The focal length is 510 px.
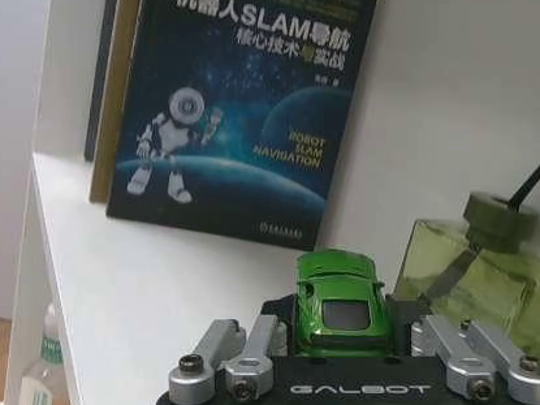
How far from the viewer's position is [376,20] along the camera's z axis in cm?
41.5

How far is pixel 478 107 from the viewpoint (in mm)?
319

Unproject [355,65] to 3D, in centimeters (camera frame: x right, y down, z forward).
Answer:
(7.4, -11.7, 42.8)

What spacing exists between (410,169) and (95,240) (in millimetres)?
245

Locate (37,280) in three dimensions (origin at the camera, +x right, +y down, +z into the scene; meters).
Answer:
(-0.275, 0.093, 0.631)

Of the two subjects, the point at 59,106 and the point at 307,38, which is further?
the point at 59,106

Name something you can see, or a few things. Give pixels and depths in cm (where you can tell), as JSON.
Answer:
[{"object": "green reed-diffuser bottle", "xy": [480, 276], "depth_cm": 26.7}, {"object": "small green toy car", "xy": [340, 298]}]

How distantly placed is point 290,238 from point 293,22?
18.7 cm

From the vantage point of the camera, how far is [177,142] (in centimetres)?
43.3

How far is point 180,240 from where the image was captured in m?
0.43

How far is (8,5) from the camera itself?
5.992ft

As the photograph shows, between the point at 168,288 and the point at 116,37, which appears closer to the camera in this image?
the point at 168,288

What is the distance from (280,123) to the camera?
0.44m

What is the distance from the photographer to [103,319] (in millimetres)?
304

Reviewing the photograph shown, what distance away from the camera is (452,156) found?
1.102ft

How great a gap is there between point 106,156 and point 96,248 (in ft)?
0.34

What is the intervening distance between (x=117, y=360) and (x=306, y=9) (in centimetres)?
30.2

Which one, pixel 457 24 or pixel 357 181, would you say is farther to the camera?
pixel 357 181
